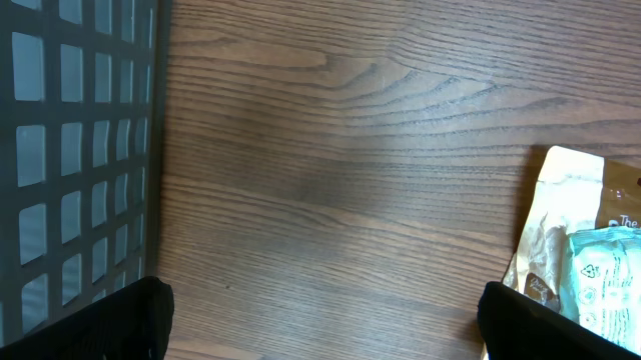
### How big is the gap between the gripper tips and the snack packet near (588, 189)? Roughly is fine. Answer in a sentence.
The distance separating the snack packet near (588, 189) from the fingertips is 25cm.

